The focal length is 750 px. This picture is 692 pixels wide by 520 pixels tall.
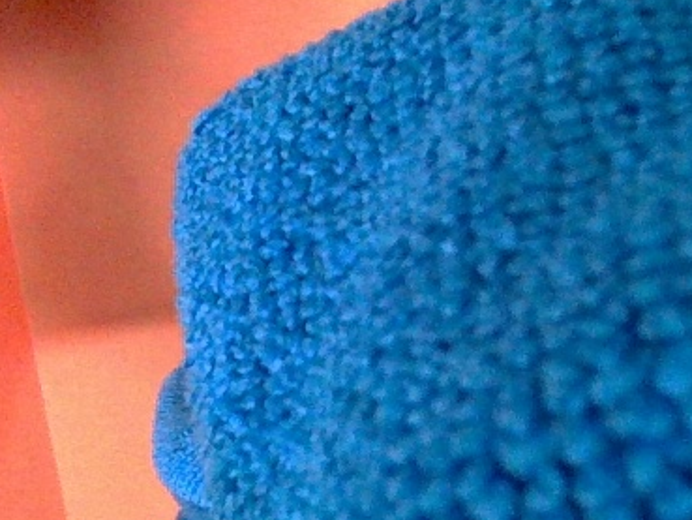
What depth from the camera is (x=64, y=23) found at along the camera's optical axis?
1.016 feet

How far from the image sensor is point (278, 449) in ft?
0.265

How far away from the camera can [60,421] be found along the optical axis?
0.299 metres

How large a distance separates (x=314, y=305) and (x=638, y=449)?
0.034m

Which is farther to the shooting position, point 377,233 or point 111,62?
point 111,62

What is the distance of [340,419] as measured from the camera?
0.066m

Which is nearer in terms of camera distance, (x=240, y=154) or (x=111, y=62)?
(x=240, y=154)

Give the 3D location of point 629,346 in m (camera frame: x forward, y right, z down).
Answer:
(0.067, 0.026, 0.008)

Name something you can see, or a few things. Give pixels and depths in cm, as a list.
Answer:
- towel [610, 303]: 6.8 cm

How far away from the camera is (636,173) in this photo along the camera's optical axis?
71 millimetres

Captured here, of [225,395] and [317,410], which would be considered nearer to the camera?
[317,410]

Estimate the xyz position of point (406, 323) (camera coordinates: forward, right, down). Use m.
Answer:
(0.063, 0.005, 0.005)

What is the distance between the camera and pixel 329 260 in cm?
7.7

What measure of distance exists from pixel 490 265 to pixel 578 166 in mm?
13

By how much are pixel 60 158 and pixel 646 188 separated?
27.7cm

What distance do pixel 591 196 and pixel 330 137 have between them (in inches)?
1.17

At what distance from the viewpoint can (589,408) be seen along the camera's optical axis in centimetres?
6.6

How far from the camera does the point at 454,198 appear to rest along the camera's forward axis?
0.212ft
